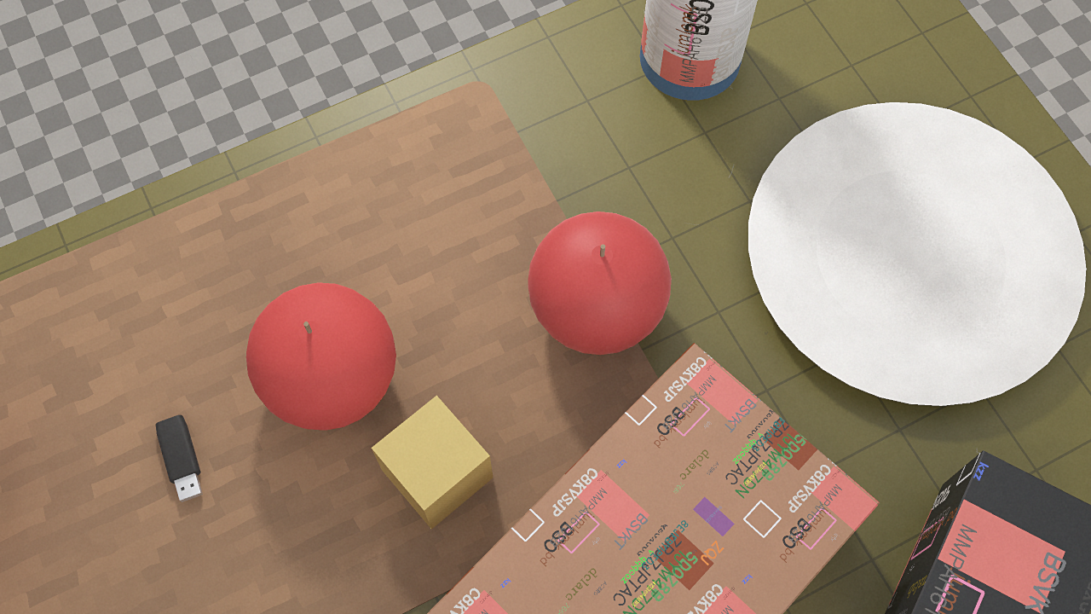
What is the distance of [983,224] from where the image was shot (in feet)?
2.373

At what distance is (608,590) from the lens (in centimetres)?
58.8

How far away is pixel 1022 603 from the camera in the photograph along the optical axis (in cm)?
57.3

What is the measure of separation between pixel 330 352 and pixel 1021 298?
395 mm

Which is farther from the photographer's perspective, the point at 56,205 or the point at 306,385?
the point at 56,205

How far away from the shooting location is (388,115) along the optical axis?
75.8 cm

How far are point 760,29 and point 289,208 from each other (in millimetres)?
322

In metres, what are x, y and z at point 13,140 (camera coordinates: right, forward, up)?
(-0.811, 1.842, 0.254)

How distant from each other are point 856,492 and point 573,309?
0.562 feet

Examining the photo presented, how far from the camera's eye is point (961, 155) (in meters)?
0.734

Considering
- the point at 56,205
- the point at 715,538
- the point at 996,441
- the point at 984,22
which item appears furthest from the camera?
the point at 984,22

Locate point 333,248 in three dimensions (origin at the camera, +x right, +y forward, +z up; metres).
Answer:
(-0.126, 0.720, 0.035)

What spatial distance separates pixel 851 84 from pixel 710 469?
11.54 inches

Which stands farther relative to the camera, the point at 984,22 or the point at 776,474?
the point at 984,22

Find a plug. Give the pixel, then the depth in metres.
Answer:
(179, 456), 0.662 metres

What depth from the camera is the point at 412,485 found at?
0.620 metres

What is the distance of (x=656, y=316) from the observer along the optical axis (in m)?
0.655

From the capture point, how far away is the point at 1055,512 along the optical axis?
590mm
